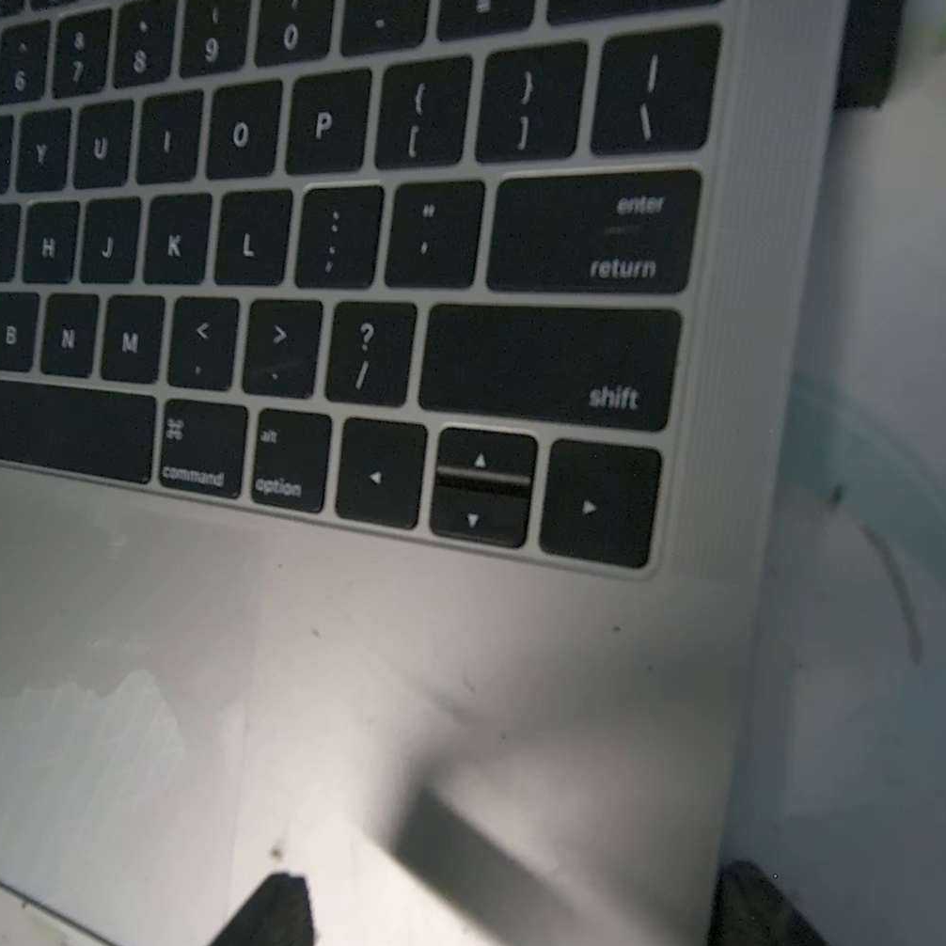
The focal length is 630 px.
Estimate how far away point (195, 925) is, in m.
0.13
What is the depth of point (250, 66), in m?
0.12
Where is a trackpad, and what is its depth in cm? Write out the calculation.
Position in the image: (47, 607)
Edge pixels: (19, 891), (62, 480)
Size in pixels = √((62 − 19)² + (891 − 480)²) = 413 px
Actual size ≈ 9.3 cm
Depth = focal length × actual size ÷ size in pixels = 630 × 9.3 ÷ 413 = 14.2 cm
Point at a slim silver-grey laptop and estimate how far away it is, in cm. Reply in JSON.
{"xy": [254, 290], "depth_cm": 12.3}
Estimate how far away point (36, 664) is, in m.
0.15
